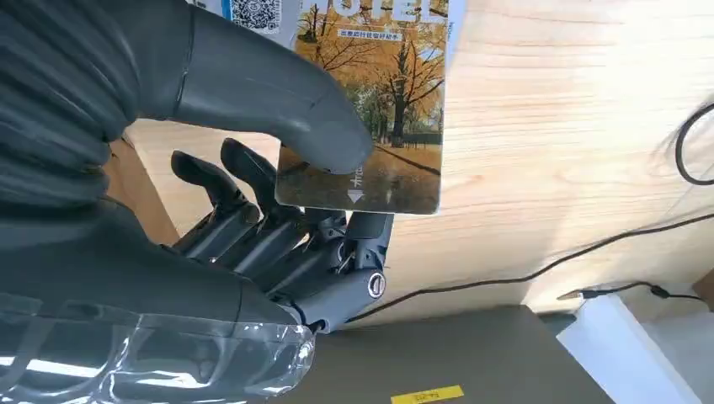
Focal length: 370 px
Operator: I need to know: is the spot at (681, 364) over 100 centimeters from the camera? True or false?
Robot: false
Operator: Do you think the spot at (485, 178) or the spot at (668, 225) is closer to the camera?
Robot: the spot at (485, 178)
Operator: what is distance between the spot at (546, 151) and the spot at (165, 163)
(in centimetres)
Robot: 27.7 centimeters
Operator: How do the spot at (657, 200) and the spot at (472, 97) compare, which is closer to the camera?
Robot: the spot at (472, 97)
Operator: Measure the spot at (668, 225) to the spot at (681, 364), straight line. (in centimetres)
Robot: 37.7 centimeters
